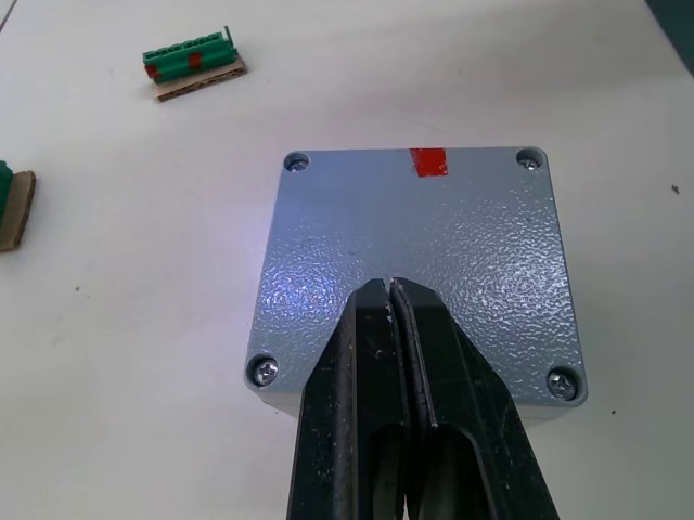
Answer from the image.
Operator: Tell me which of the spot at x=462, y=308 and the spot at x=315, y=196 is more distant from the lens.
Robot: the spot at x=315, y=196
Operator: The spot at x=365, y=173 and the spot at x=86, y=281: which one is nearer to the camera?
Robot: the spot at x=365, y=173
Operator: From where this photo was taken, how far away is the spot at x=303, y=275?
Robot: ~10.7 centimeters
